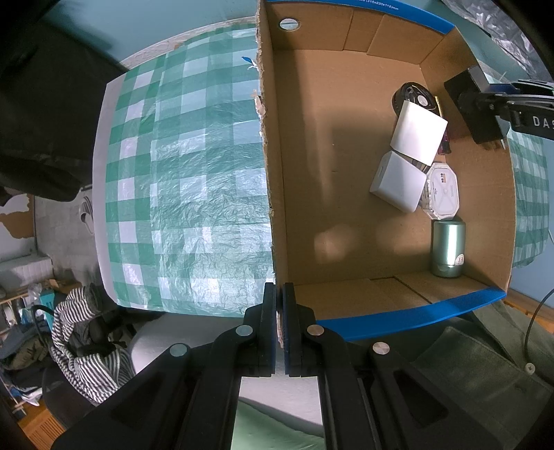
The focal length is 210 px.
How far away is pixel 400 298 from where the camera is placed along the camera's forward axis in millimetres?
155

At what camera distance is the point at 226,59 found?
8.07 inches

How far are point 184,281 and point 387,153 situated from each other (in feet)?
0.897

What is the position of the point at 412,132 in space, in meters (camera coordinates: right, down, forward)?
(0.138, -0.101, 0.164)

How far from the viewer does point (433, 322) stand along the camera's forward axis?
4.29 inches

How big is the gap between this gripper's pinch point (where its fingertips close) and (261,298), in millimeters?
110

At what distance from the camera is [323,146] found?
0.209 m

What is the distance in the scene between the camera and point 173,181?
0.742 feet

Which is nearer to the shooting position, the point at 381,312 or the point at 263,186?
the point at 381,312

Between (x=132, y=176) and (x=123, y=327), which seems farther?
(x=123, y=327)

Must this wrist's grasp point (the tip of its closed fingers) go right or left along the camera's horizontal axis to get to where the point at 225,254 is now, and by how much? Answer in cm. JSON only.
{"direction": "left", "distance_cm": 5.6}

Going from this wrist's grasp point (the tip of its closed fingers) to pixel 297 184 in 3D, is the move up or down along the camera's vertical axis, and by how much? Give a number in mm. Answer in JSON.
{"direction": "up", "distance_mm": 84}

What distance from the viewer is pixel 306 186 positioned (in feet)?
0.703

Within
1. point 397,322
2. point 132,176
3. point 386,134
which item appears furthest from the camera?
point 132,176

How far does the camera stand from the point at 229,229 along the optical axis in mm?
227

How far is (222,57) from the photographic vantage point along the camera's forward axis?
0.671 feet

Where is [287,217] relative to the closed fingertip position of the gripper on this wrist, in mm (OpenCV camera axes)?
(12, -50, 88)

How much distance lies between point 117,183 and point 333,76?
0.317 metres

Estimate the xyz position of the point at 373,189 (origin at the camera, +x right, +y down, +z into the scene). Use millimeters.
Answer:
(99, -43, 197)

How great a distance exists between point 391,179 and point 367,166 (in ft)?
0.117

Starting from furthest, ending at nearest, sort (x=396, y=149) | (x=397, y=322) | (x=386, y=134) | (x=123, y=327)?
1. (x=123, y=327)
2. (x=386, y=134)
3. (x=396, y=149)
4. (x=397, y=322)

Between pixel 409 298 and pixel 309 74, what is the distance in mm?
261

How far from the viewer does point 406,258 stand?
21.3 cm

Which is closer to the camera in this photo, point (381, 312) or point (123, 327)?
point (381, 312)

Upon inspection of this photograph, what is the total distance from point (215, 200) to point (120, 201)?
0.490ft

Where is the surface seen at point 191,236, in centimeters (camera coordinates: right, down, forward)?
(-9.7, 0.5, 23.1)

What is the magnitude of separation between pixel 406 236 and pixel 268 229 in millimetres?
159
